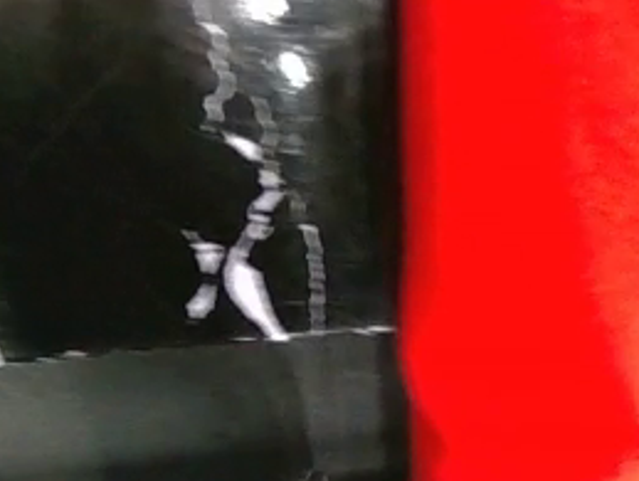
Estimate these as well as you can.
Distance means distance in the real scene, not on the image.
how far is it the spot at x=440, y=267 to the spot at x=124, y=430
47 millimeters
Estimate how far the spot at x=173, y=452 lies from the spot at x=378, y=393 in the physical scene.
30 millimeters
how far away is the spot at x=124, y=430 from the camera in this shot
133 millimeters
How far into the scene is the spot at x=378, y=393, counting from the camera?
140 millimeters
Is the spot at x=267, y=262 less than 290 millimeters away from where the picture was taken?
yes
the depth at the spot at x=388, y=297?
130 millimeters
